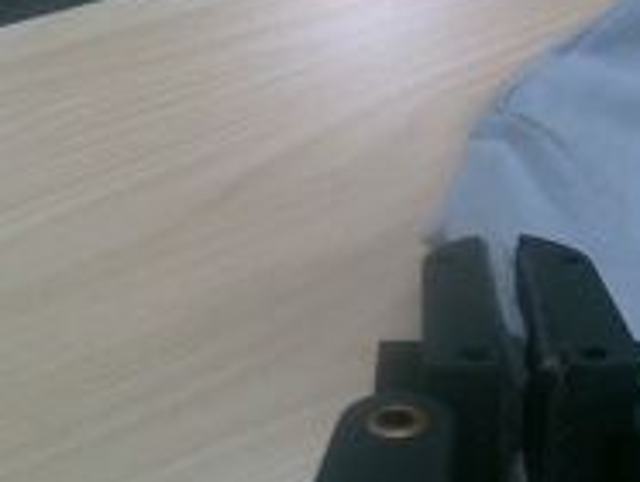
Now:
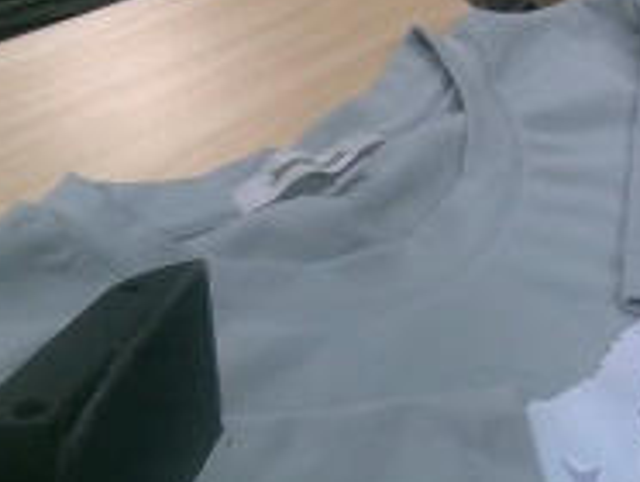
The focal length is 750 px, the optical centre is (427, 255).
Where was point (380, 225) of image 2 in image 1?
out of view
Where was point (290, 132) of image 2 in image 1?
out of view
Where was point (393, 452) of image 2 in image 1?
out of view
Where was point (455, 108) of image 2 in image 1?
out of view
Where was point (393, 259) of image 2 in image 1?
out of view
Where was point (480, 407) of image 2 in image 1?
out of view
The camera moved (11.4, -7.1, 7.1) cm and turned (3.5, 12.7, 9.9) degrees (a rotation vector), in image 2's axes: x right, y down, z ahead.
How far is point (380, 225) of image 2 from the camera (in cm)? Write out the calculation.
Same point in image 1: out of view, so can't triangulate
Estimated depth ≈ 23.6 cm
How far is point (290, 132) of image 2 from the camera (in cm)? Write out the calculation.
Same point in image 1: out of view, so can't triangulate
Estimated depth ≈ 26.5 cm
